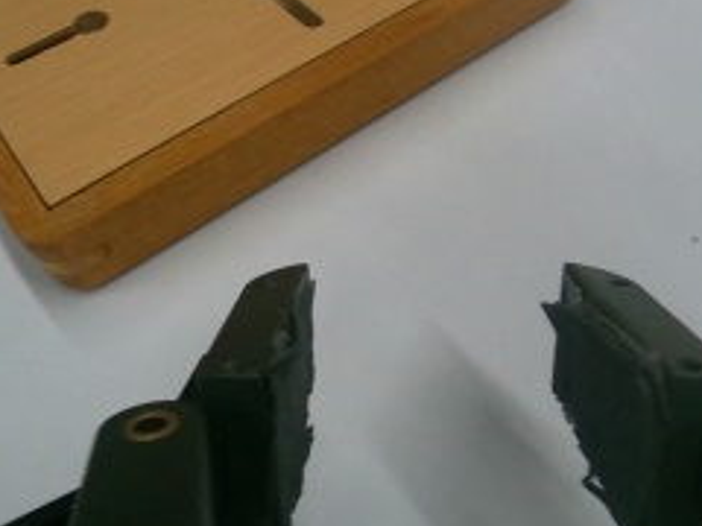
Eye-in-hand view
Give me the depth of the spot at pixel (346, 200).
16.0 cm

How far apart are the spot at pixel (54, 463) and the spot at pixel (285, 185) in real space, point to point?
8.1 cm

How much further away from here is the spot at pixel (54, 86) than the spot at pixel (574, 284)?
6.6 cm

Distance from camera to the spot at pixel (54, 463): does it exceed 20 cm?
No

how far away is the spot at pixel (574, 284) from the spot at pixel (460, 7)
10.2 cm

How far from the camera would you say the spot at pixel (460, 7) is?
16.5 cm

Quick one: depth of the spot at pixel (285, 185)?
16.4 cm

